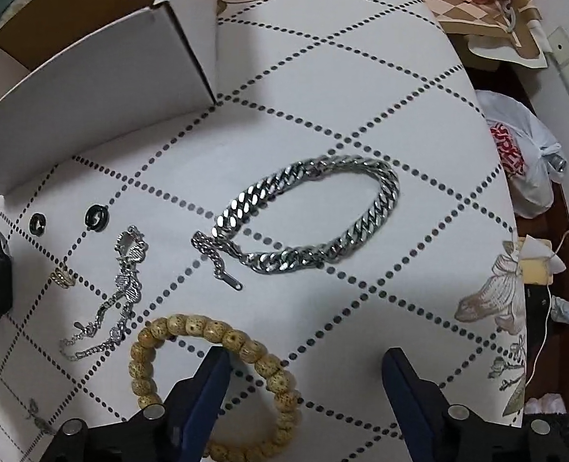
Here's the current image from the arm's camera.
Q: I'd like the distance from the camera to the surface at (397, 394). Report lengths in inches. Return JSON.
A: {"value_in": 3.5}
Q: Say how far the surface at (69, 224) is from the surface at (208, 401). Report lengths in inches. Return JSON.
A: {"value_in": 4.8}
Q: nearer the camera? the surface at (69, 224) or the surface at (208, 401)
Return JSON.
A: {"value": "surface at (208, 401)"}
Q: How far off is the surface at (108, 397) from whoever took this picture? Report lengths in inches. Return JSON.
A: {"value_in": 4.6}
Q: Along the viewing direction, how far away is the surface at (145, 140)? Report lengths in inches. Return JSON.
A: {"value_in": 5.4}
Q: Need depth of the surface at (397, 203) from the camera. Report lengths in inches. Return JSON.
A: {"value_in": 4.8}
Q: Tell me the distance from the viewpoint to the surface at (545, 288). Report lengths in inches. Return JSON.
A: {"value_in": 18.5}
